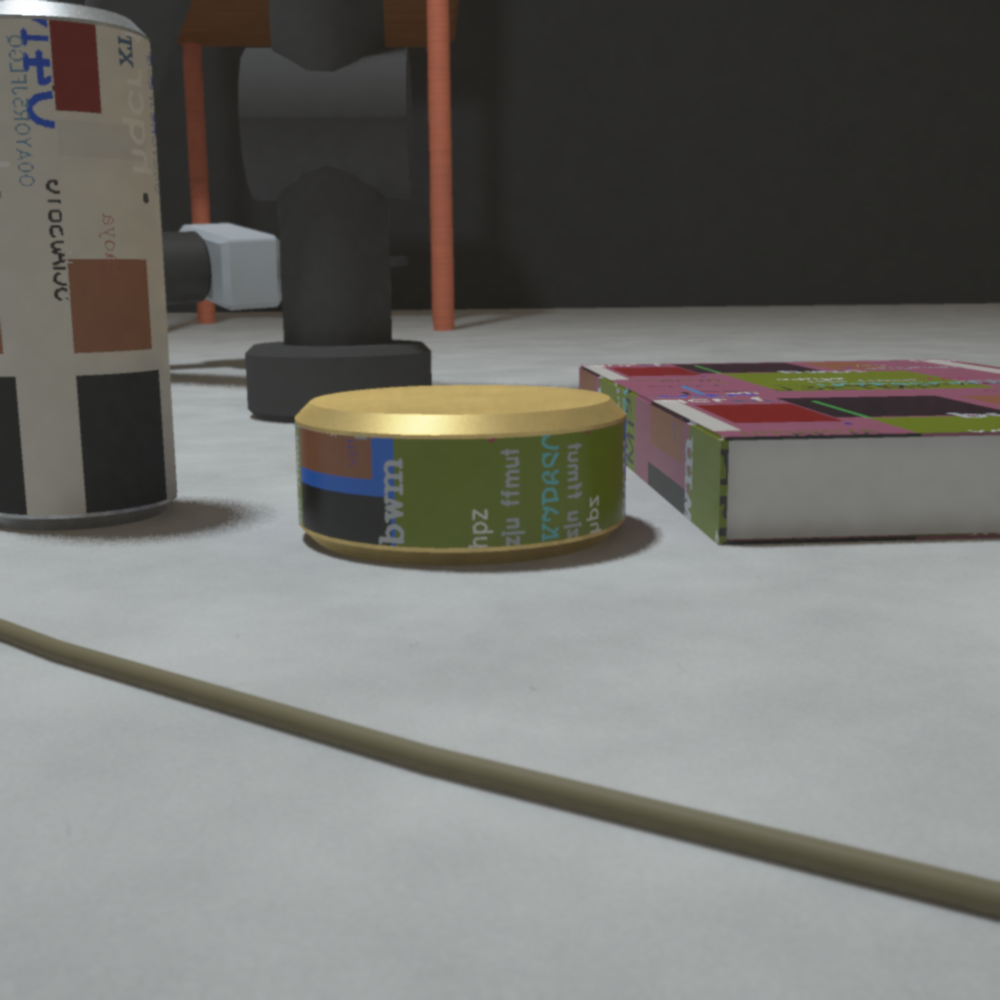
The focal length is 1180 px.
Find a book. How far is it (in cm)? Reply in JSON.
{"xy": [815, 446], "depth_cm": 28.9}
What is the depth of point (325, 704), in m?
0.184
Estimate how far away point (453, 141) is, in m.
2.579
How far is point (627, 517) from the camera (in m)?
0.325
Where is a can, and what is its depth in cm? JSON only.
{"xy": [461, 472], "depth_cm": 26.4}
